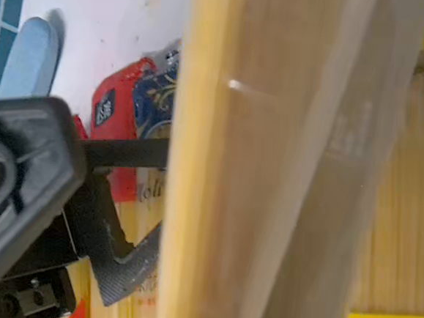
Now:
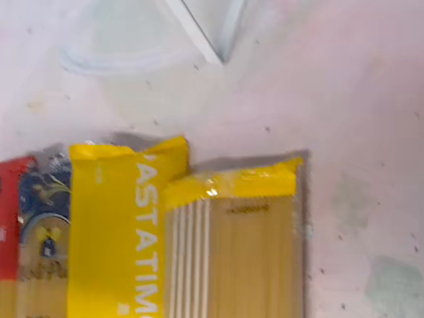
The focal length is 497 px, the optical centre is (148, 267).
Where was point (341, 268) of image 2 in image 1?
out of view
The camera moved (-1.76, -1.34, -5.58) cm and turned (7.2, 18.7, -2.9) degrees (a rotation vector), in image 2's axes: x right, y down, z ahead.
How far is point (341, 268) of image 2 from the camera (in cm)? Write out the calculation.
Match in image 1: out of view, so can't triangulate
Estimated depth ≈ 29.4 cm
